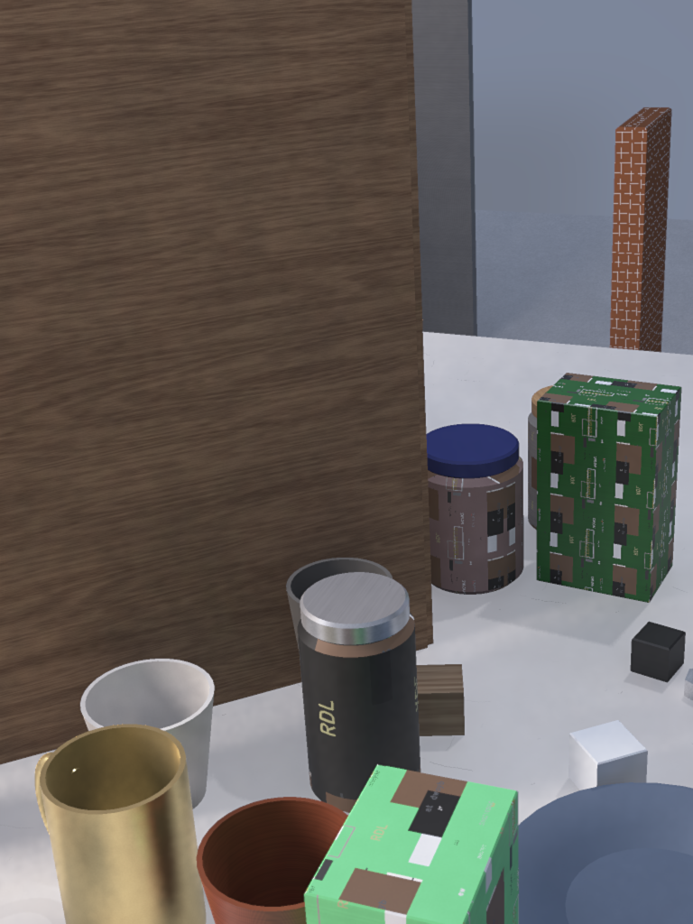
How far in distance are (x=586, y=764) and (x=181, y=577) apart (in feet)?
0.97

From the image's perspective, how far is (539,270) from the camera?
4.62m

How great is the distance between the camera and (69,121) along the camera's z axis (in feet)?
2.50

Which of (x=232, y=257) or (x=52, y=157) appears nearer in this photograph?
(x=52, y=157)

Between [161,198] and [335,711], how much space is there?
33.0 centimetres

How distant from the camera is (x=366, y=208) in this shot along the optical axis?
85.5 cm

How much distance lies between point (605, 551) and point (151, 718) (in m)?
0.39

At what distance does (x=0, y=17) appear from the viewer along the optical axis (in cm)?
72.9

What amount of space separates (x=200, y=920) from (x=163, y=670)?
18.1 cm

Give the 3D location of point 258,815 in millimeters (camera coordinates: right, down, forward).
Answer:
(-48, 191, 709)

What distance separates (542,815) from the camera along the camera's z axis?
79.0cm

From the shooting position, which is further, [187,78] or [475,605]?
[475,605]

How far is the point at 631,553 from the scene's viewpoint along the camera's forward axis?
1.04 metres

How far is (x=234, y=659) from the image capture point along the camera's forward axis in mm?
942

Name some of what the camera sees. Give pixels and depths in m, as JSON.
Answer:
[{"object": "mug", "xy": [126, 843], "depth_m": 0.681}, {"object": "jar", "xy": [357, 683], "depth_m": 0.784}]

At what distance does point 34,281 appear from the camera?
790mm

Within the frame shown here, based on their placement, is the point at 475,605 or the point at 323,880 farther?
the point at 475,605

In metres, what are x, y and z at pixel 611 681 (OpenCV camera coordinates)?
(0.192, 0.159, 0.950)
